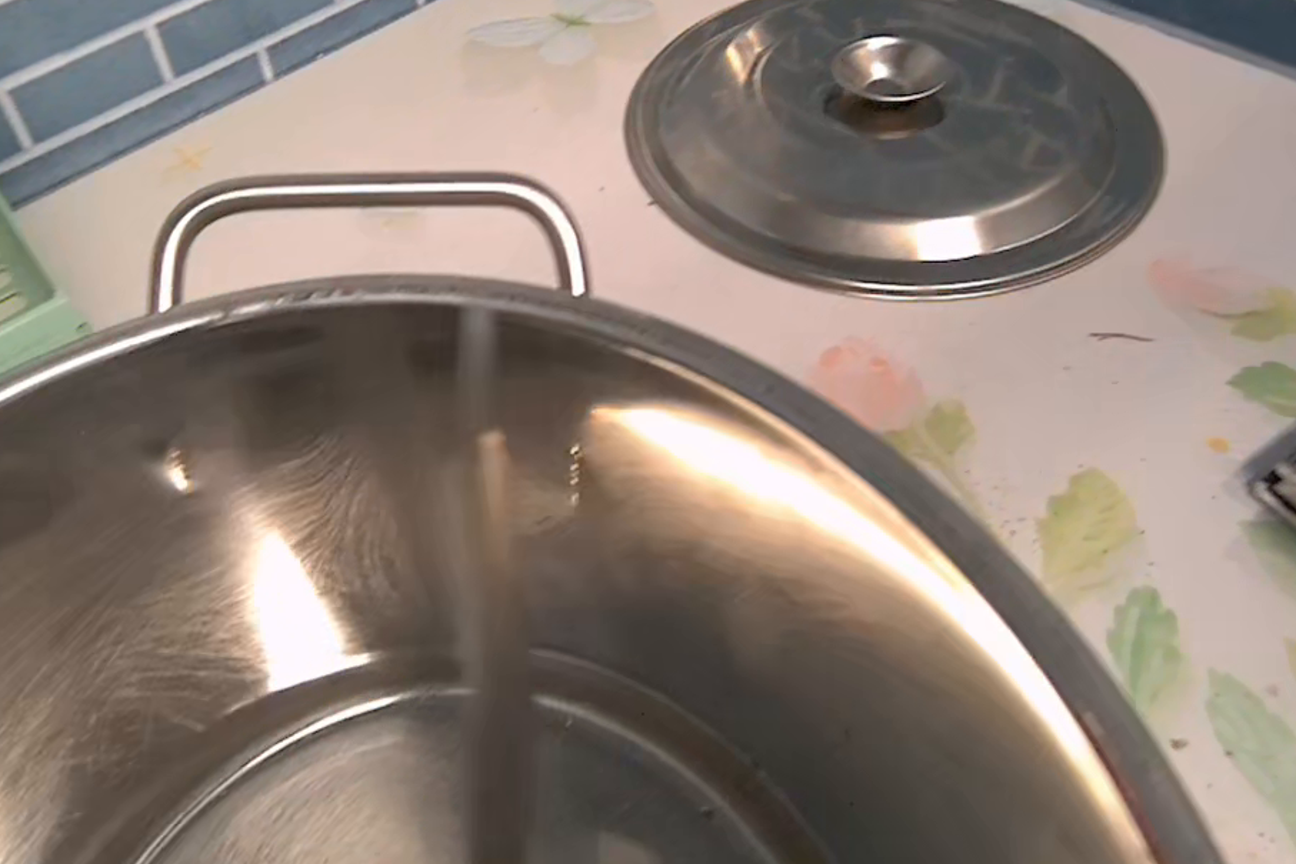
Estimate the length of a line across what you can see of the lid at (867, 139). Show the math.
True size ≈ 25.8 cm
Endpoints: (627, 139), (1160, 139)
Apparent size = 1160 - 627 = 533 px
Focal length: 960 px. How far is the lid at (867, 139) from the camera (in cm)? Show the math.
Depth = focal length × true size / apparent size = 960 × 25.8 / 533 = 46.5 cm
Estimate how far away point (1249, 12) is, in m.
0.550
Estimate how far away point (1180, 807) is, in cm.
12.8
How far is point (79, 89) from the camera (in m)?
0.555
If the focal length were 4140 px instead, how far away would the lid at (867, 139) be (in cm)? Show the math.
Depth = focal length × true size / apparent size = 4140 × 25.8 / 533 = 200.4 cm
